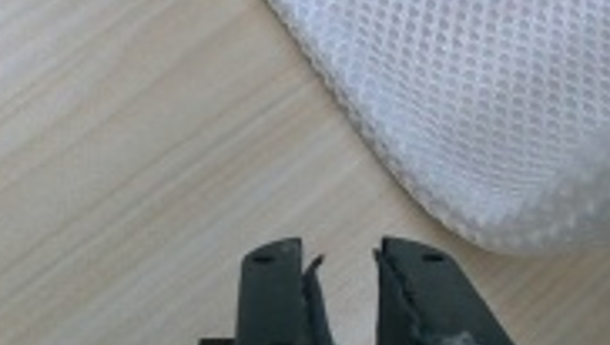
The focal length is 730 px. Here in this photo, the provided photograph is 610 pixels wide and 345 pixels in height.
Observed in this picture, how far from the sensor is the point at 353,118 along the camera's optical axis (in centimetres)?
18.3

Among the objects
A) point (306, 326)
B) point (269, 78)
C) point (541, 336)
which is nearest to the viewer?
point (306, 326)

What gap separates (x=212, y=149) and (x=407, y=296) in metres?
0.102

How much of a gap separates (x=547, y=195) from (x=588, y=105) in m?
0.029

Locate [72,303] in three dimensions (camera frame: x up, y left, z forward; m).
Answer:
(-0.030, 0.053, 0.161)

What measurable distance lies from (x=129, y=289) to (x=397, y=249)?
0.084m

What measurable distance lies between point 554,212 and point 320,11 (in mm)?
82

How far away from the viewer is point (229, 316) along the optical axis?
0.156m

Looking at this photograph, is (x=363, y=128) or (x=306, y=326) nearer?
(x=306, y=326)

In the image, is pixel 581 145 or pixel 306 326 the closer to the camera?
pixel 306 326

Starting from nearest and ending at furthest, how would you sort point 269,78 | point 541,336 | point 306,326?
point 306,326, point 541,336, point 269,78

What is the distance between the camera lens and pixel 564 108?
0.181m

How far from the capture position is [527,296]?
0.504ft

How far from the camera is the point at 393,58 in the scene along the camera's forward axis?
0.191 metres

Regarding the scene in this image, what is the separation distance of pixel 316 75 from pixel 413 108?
0.088 ft

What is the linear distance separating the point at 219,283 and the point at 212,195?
23mm

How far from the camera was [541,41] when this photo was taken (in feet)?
0.627

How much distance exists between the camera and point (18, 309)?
6.32 inches

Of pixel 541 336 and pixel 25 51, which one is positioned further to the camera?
pixel 25 51

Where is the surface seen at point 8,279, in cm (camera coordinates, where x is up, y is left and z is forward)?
(-2.5, 6.9, 16.5)

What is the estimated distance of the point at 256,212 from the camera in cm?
17.0

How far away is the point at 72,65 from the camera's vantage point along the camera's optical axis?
0.651 feet

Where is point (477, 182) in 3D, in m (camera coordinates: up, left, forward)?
(-0.003, -0.040, 0.171)
